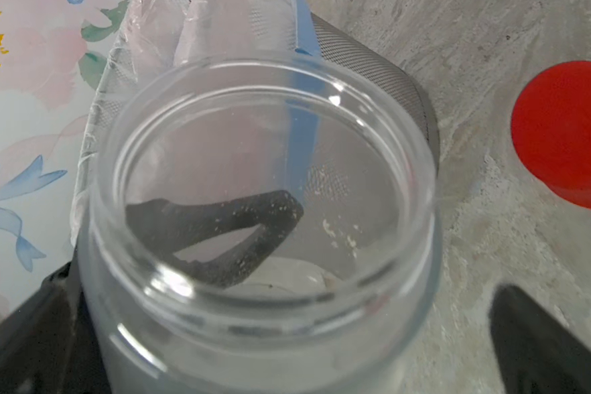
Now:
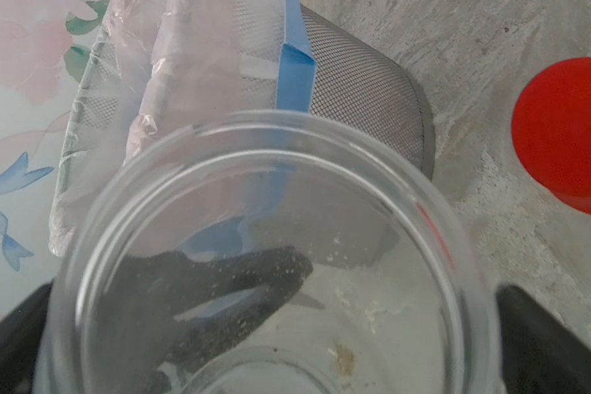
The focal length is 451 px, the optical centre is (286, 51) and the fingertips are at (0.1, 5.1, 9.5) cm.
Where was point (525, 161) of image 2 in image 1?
[523, 157]
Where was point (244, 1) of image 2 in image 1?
[259, 8]
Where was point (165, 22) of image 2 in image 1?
[186, 27]
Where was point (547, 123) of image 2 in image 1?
[542, 119]
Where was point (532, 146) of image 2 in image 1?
[528, 141]
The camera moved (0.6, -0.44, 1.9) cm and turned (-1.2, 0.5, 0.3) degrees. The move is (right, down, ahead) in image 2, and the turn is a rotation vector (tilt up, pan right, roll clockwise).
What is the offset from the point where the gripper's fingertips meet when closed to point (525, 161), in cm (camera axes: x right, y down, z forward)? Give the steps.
Same point in image 1: (523, 157)
Lens distortion: small
With the camera's turn undone = (523, 157) rotated by (1.2, -0.5, -0.3) degrees = (517, 145)
Parallax in y = 145 − 161 = -16 px
Pixels from centre = 145 − 51 = 94 px
Depth = (focal length × move down − pixels from centre × move ahead) ÷ parallax = (451 × (-0.44) − 94 × 1.9) ÷ (-16) = (-198.44 − 178.6) ÷ (-16) = -377.04 ÷ (-16) = 23.6 cm
Right of the camera ≈ 12.6 cm
Down from the camera ≈ 5.4 cm
From the fingertips = (right, down, depth) − fingertips = (12.6, 5.4, 23.6) − (0.1, 5.1, 9.5) = (12.5, 0.3, 14.1) cm
Between the fingers? no
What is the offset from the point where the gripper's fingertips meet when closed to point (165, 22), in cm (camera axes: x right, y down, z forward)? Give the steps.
Same point in image 1: (186, 27)
Lens distortion: small
With the camera's turn undone = (186, 27) rotated by (1.2, -0.5, -0.3) degrees = (182, 18)
Parallax in x = 182 − 165 = 17 px
Pixels from centre = 182 − 286 = -104 px
Depth = (focal length × move right − pixels from centre × move ahead) ÷ parallax = (451 × 0.6 − (-104) × 1.9) ÷ 17 = (270.6 − (-197.6)) ÷ 17 = 468.2 ÷ 17 = 27.5 cm
Right of the camera = (x − centre x) × depth ÷ focal length = (165 − 286) × 27.5 ÷ 451 = -7.4 cm
Down from the camera = (y − centre y) × depth ÷ focal length = (22 − 51) × 27.5 ÷ 451 = -1.8 cm
From the fingertips = (right, down, depth) − fingertips = (-7.4, -1.8, 27.5) − (0.1, 5.1, 9.5) = (-7.5, -6.9, 18.0) cm
Between the fingers? no
